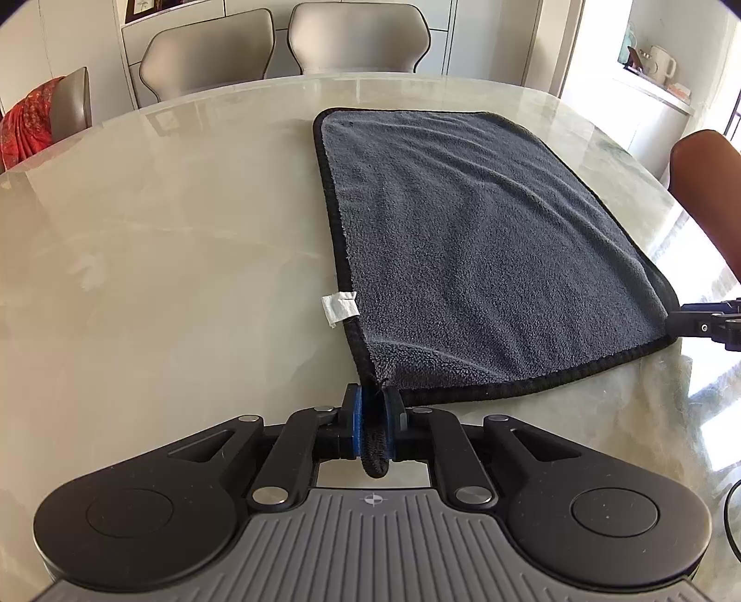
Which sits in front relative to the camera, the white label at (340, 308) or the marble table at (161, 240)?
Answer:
The white label.
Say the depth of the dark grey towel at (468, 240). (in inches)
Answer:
9.4in.
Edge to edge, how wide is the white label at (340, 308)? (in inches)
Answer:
0.7in.
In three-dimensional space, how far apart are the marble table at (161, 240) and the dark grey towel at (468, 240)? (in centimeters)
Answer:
23.8cm.
